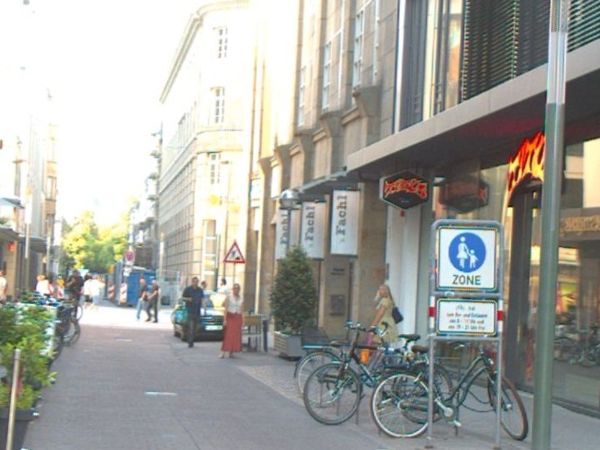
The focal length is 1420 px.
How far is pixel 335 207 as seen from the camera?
3344 cm

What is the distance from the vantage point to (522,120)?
2045 cm

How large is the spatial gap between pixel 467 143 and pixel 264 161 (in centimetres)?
2911

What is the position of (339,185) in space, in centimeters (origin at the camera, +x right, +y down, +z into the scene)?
(92, -91, 3428)

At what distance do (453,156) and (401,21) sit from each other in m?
6.04

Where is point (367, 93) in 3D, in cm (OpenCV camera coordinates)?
(153, -289, 3337)

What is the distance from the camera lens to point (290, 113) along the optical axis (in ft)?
164

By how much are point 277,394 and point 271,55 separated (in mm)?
36324

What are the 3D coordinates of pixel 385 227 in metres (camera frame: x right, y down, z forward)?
(1.96, 0.05, 33.33)

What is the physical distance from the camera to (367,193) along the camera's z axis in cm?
3331

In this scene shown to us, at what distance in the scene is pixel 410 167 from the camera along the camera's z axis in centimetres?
2808

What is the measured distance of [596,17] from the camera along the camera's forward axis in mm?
19098

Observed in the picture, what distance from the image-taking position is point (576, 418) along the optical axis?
18472 millimetres

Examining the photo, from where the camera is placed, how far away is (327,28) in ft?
141

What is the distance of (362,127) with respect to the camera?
3392cm

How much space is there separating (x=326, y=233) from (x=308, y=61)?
943 centimetres

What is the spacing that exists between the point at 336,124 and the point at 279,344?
784 cm
